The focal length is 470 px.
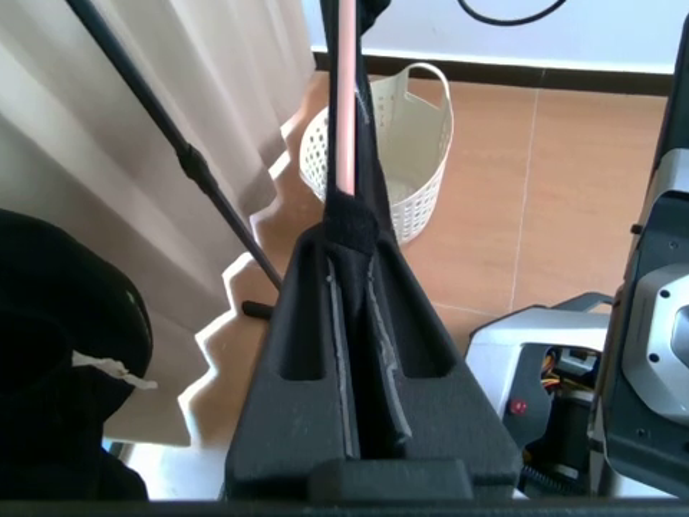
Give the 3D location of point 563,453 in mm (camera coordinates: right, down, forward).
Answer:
(449, 402, 985)

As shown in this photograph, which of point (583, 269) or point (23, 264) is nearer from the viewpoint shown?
point (23, 264)

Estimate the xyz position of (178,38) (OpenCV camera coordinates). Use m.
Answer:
(-0.306, -0.406, 0.828)

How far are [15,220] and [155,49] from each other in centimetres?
43.4

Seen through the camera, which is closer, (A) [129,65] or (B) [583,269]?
(A) [129,65]

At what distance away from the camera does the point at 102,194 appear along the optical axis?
0.775m

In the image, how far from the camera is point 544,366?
108.1cm

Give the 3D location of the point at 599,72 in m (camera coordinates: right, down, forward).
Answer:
(0.796, -0.584, 1.509)

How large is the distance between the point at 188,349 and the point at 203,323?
0.082m

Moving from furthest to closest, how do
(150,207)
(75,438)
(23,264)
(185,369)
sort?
(185,369)
(150,207)
(23,264)
(75,438)

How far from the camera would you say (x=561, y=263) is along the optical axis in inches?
53.72

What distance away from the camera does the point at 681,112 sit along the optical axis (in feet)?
1.638

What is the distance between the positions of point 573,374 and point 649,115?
921 millimetres

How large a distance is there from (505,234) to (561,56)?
610 millimetres

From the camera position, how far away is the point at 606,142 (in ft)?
4.907

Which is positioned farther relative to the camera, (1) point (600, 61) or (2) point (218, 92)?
(1) point (600, 61)

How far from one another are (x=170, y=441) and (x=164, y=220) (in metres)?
0.586

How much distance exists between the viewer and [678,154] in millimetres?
475

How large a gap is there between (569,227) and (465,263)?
316 millimetres

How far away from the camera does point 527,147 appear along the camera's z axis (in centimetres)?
153.5

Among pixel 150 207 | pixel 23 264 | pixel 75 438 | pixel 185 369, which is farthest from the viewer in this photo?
pixel 185 369

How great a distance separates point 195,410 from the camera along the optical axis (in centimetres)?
131.9

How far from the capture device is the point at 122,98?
741 millimetres
